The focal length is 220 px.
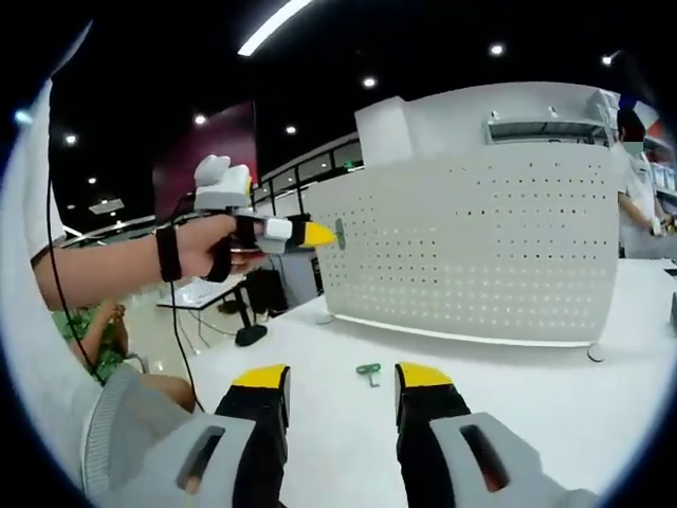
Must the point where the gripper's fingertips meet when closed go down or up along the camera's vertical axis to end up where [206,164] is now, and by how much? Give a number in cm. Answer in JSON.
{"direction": "up", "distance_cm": 17.0}

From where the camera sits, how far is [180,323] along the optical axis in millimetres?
2547

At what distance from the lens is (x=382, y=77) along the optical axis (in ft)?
7.204

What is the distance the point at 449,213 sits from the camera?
14.42 inches

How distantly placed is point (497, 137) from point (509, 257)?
2375 mm

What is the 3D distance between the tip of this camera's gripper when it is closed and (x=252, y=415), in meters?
0.079

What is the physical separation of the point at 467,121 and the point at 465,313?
2.744 m

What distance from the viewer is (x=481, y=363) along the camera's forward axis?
31.1cm

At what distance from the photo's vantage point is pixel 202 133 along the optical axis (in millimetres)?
628

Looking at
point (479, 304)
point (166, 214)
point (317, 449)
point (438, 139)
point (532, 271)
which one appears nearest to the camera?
point (317, 449)

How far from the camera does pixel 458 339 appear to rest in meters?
0.403

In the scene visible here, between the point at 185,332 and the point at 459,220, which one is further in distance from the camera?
the point at 185,332

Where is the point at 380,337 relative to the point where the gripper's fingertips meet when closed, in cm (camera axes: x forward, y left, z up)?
(35.9, -7.6, -11.6)

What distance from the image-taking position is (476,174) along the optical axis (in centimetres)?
31.3

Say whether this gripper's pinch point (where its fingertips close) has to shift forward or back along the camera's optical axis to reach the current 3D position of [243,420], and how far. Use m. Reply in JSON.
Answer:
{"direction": "back", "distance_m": 0.073}

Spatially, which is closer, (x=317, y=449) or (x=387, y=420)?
(x=317, y=449)

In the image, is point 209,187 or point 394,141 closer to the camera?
point 209,187

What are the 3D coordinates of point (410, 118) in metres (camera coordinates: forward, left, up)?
(2.421, -0.912, 1.909)

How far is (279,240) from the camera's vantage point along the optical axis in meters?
0.255

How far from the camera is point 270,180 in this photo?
16.914 ft

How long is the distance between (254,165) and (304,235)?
51.1 cm

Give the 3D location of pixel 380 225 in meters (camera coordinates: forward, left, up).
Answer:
(0.468, -0.081, 0.077)

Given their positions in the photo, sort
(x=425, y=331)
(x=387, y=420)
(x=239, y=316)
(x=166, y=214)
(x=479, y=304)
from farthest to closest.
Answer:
(x=239, y=316) > (x=166, y=214) > (x=425, y=331) > (x=479, y=304) > (x=387, y=420)

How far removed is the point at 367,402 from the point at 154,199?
3.572ft

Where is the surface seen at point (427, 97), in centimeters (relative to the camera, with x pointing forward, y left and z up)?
(220.6, -113.1, 216.6)

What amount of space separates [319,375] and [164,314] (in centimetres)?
366.4

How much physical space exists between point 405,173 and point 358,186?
0.117 metres
